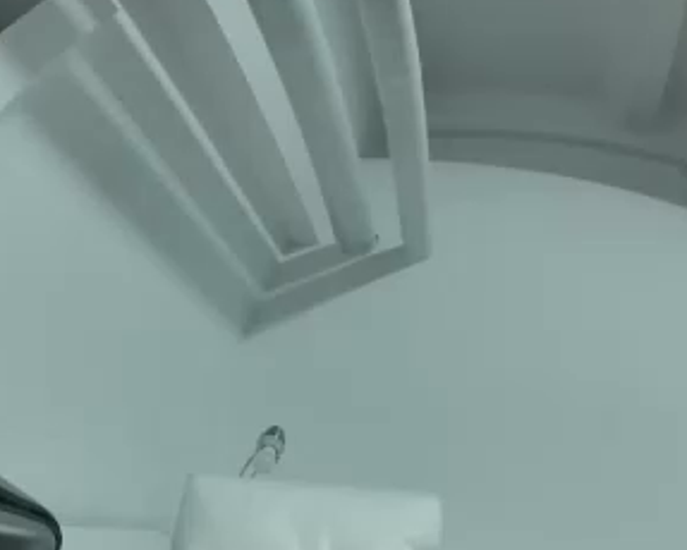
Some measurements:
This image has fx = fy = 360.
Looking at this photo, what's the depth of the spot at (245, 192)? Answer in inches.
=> 47.5
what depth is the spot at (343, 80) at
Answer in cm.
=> 161.0
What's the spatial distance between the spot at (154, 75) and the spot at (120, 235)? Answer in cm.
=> 43.0
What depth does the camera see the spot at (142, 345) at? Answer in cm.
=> 82.8
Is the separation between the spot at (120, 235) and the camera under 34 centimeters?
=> No
